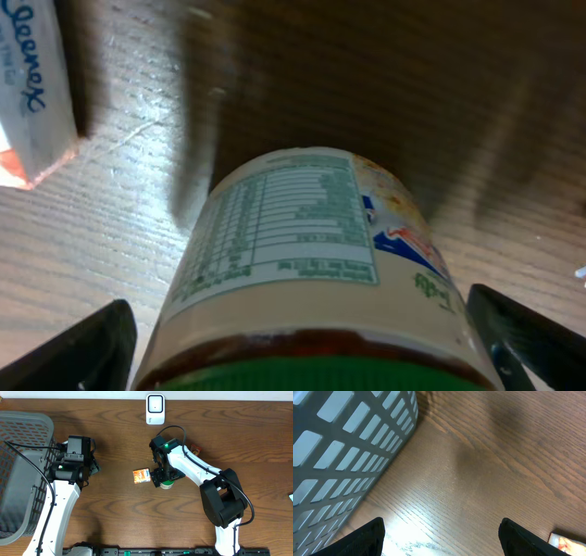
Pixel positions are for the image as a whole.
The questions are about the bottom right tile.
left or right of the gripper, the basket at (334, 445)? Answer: left
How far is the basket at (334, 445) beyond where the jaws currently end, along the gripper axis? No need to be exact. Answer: 0.04 m
